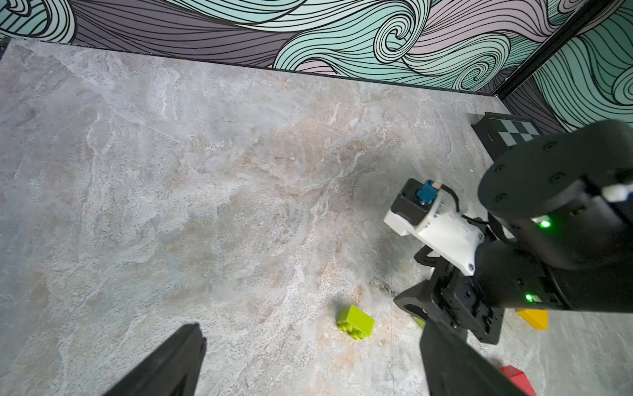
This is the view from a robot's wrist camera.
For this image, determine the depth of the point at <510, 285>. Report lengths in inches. 7.8
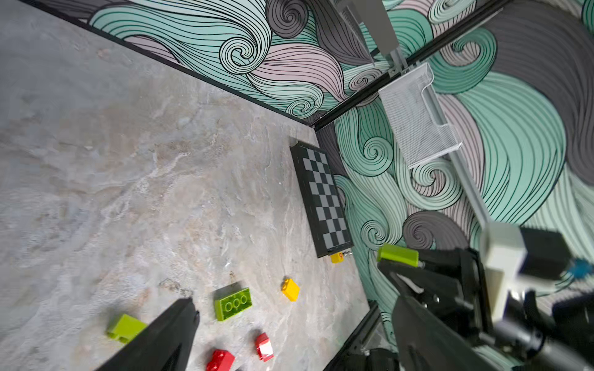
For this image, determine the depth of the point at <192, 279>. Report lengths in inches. 13.9
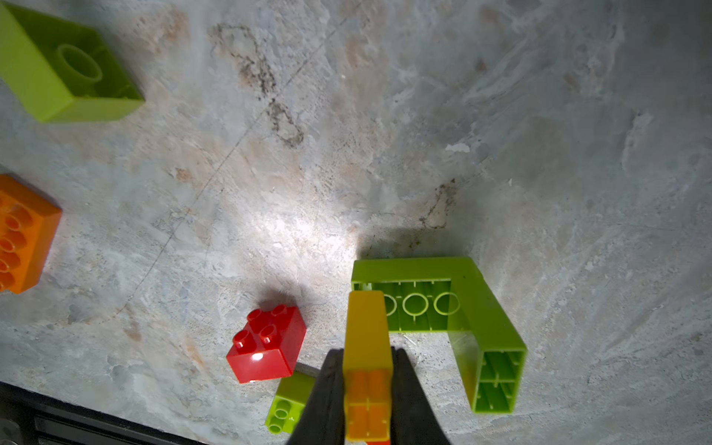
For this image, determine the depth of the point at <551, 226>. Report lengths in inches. 5.4
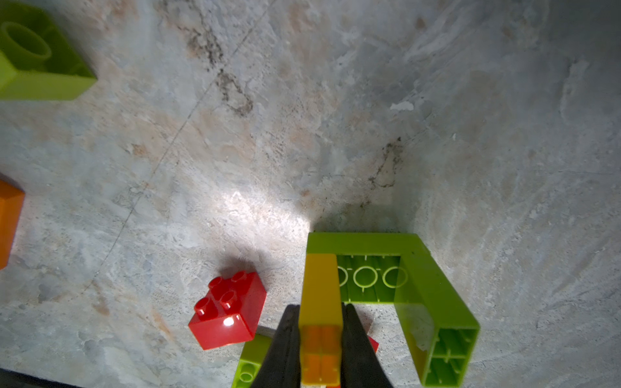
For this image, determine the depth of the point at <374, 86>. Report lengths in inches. 4.3
